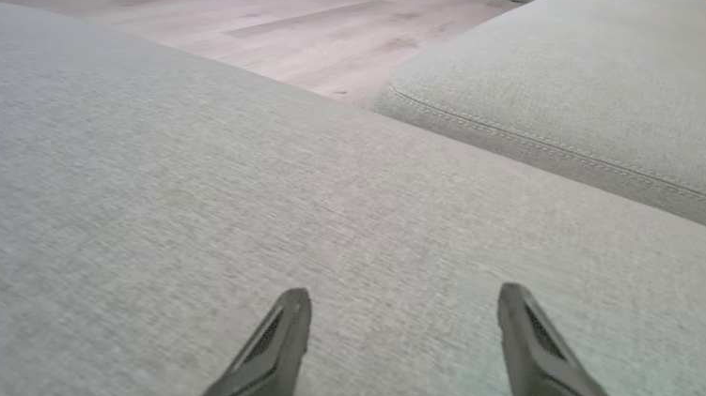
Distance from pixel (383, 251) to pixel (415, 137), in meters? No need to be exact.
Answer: 0.13 meters
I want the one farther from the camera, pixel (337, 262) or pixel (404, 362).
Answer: Pixel (337, 262)
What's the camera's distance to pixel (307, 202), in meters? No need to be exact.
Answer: 0.17 meters
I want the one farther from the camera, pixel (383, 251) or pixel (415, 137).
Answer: Pixel (415, 137)
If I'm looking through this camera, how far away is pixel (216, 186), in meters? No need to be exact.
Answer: 0.18 meters
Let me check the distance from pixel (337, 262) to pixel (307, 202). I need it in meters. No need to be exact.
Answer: 0.04 meters
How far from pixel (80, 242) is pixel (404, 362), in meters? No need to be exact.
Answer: 0.10 meters
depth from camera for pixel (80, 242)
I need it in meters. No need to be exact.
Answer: 0.14 meters
